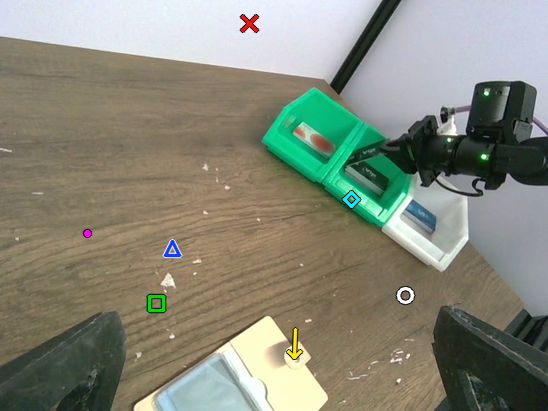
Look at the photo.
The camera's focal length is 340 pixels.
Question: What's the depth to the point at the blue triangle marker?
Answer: 381 mm

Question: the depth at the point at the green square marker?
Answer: 333 mm

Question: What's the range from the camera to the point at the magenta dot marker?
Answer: 348 mm

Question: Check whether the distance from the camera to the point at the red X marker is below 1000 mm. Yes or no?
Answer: yes

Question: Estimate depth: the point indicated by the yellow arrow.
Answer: 337 mm

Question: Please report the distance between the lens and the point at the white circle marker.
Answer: 502 mm

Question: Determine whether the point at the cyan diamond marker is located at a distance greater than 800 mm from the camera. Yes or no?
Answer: no

